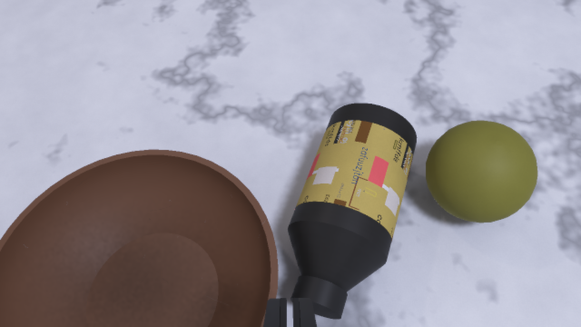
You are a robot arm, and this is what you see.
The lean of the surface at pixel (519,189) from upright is 38 degrees.
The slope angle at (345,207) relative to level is 1 degree.
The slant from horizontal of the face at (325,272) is 36 degrees.
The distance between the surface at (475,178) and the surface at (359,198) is 70 mm.
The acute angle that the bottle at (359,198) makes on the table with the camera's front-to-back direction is 23 degrees.
